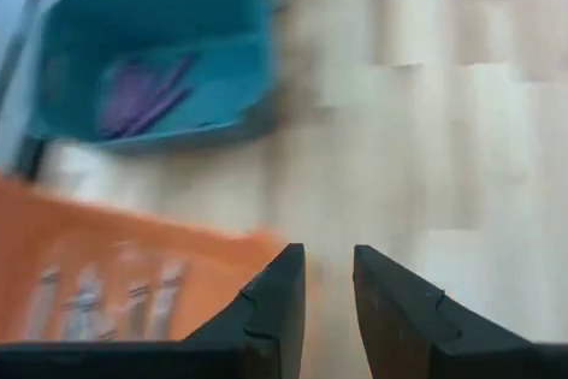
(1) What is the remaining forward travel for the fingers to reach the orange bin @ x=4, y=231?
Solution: Approx. 17.7 centimeters.
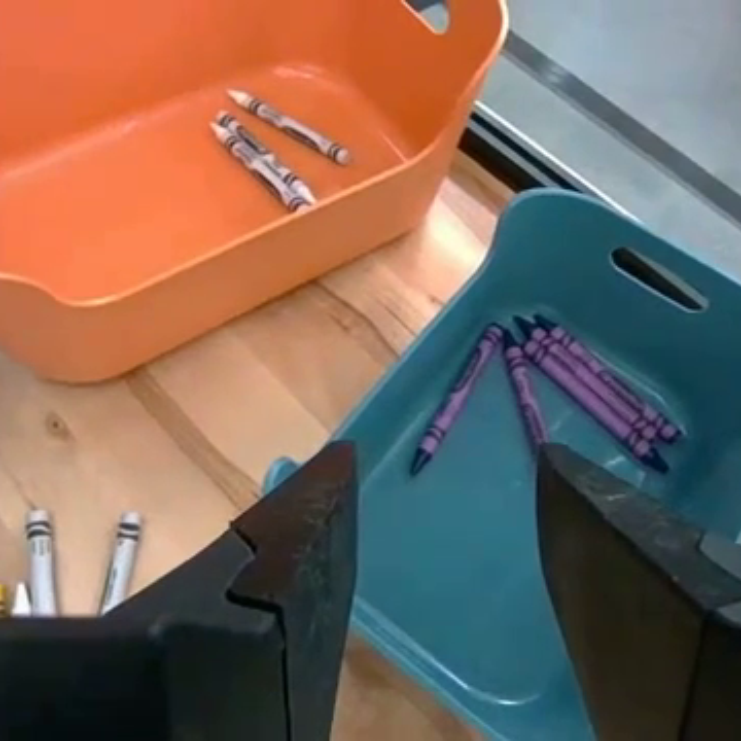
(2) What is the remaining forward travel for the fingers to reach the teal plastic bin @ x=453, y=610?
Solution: Approx. 13.1 centimeters.
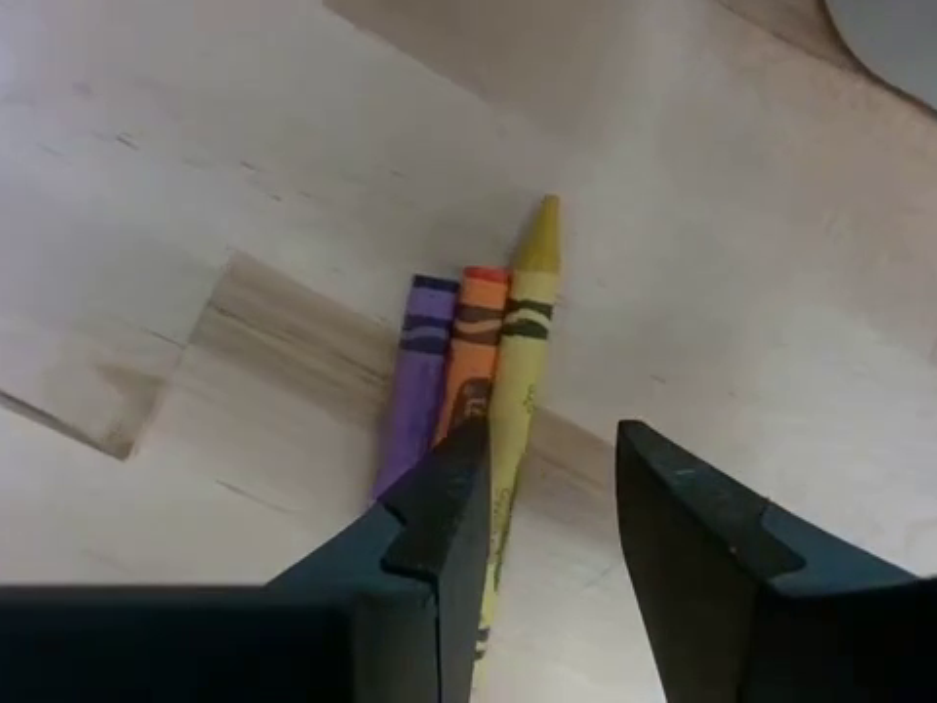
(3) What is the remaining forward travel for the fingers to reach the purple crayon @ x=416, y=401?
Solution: Approx. 0.6 centimeters.
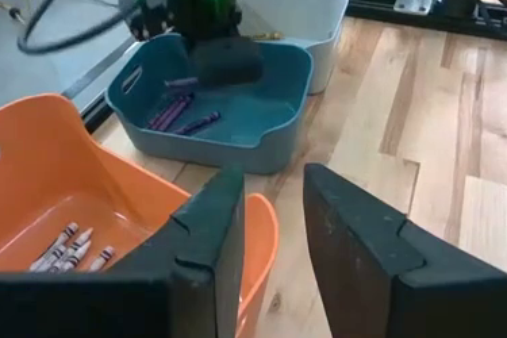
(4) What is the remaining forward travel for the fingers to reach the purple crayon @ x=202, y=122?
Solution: Approx. 38.1 centimeters.
